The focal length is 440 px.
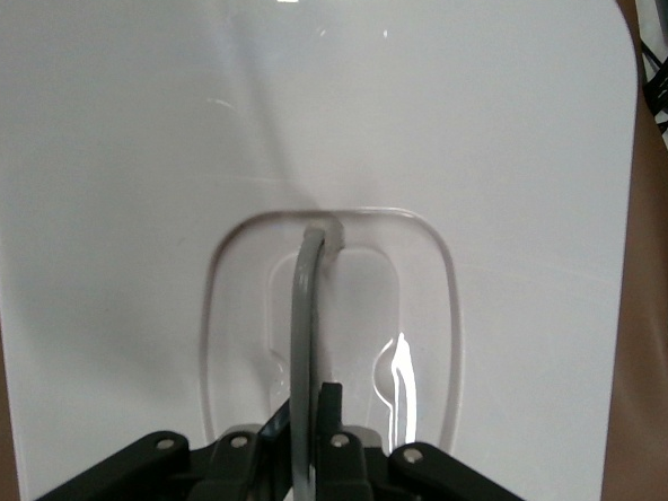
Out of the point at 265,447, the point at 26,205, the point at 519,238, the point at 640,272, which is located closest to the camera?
the point at 265,447

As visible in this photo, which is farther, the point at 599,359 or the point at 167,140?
the point at 599,359

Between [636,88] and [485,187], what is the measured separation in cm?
6.6

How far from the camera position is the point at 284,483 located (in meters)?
0.121

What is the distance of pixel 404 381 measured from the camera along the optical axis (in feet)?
0.568

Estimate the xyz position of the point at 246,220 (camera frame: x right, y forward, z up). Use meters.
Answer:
(-0.031, 0.158, 0.011)

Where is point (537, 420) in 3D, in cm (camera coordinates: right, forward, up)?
(8.6, 18.1, -7.2)

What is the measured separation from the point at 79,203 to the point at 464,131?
0.452 feet

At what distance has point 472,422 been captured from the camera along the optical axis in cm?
17.8

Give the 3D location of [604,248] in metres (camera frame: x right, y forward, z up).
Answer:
(0.107, 0.170, 0.001)

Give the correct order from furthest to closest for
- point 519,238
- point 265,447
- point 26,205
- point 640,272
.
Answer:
1. point 640,272
2. point 519,238
3. point 26,205
4. point 265,447

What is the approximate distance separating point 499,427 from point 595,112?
0.130 metres

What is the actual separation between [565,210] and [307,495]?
13.7cm

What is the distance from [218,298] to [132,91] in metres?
0.076

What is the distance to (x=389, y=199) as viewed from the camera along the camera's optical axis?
0.533 feet

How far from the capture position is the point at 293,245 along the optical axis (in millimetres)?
160

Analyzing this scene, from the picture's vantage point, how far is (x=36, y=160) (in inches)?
5.70

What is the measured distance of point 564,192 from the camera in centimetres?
16.5

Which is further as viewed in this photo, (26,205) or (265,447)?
(26,205)

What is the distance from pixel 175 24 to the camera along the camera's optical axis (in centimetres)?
14.2

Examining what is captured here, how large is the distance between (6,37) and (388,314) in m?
0.155

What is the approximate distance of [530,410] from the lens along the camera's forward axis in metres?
0.180

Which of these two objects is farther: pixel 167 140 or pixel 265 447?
pixel 167 140
